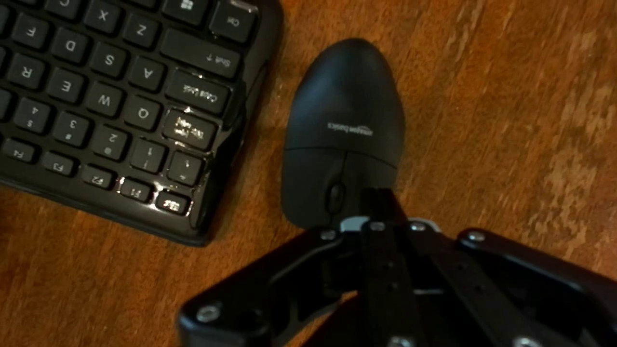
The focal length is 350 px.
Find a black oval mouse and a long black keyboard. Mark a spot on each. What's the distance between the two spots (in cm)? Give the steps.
Black oval mouse: at (344, 106), depth ≈ 16.9 cm
Long black keyboard: at (111, 97), depth ≈ 17.1 cm
Difference in the image plane ≈ 11.3 cm
Depth difference = 17.1 - 16.9 = 0.2 cm
Total distance = √(difference in the image plane² + depth difference²) = √(11.3² + 0.2²) = 11.3 cm
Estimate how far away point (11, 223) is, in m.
0.195
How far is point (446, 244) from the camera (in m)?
0.118
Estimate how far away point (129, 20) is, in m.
0.172
